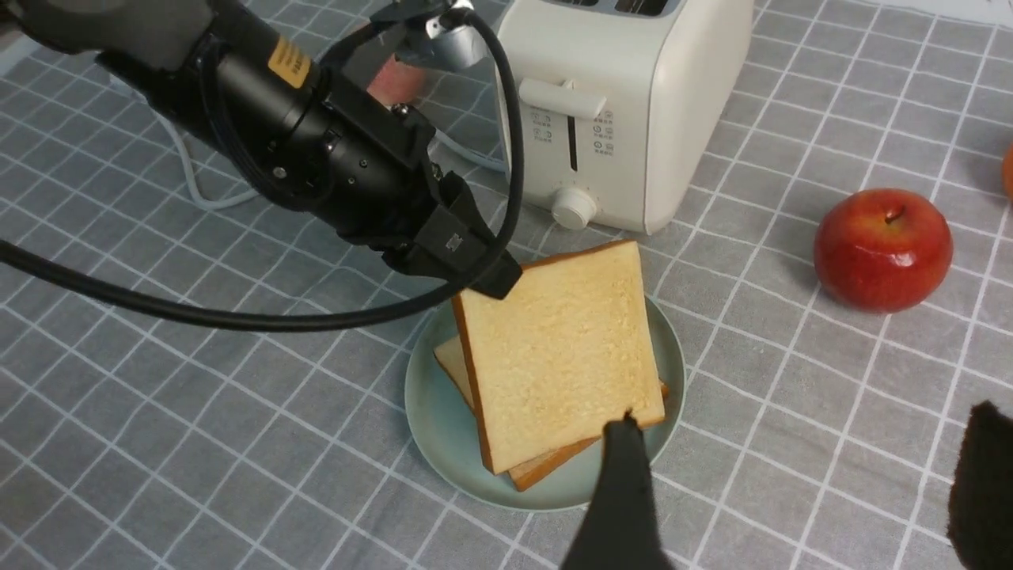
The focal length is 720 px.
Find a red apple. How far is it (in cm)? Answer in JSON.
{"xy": [884, 240], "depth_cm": 43.9}
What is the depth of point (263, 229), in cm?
61.5
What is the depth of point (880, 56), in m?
0.628
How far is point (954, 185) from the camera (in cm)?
53.8
